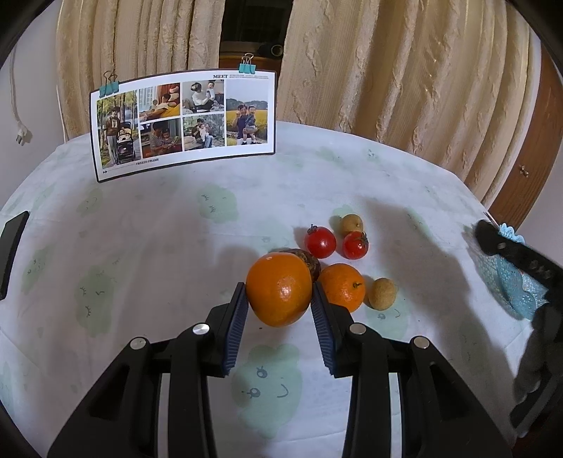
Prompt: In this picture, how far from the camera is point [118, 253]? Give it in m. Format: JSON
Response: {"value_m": 0.166}

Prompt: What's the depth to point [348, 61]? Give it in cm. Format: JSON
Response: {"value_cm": 42.7}

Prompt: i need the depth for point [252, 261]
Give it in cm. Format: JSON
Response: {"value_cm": 18.7}

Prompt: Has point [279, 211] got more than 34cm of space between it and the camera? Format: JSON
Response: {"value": false}

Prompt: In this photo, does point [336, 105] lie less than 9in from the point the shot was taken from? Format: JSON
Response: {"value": false}

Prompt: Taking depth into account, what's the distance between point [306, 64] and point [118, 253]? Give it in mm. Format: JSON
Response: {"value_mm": 647}

